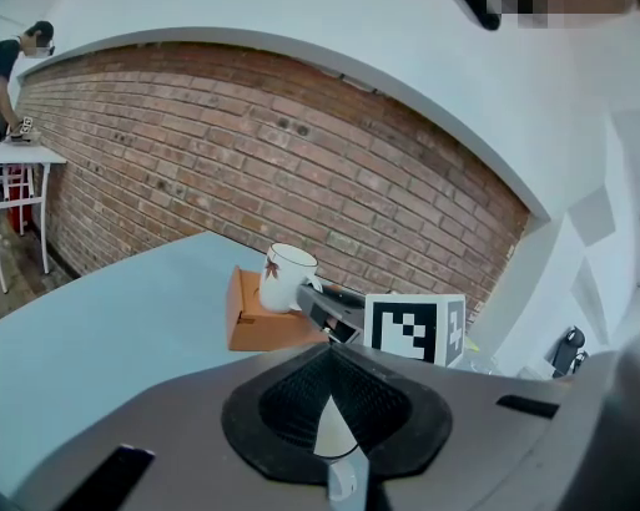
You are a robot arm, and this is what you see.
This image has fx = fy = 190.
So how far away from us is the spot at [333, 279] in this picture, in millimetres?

Relative to the camera, the spot at [333, 279] sits at a depth of 668 millimetres.

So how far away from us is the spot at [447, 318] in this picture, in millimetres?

Relative to the camera, the spot at [447, 318] sits at a depth of 116 millimetres.

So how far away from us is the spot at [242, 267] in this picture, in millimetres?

Relative to the camera, the spot at [242, 267] sits at a depth of 494 millimetres.

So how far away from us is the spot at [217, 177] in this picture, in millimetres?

Relative to the camera, the spot at [217, 177] sits at a depth of 575 millimetres.

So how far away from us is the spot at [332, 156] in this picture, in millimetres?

Relative to the camera, the spot at [332, 156] sits at a depth of 560 millimetres.

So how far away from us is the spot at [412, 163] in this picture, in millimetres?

Relative to the camera, the spot at [412, 163] sits at a depth of 563 millimetres.

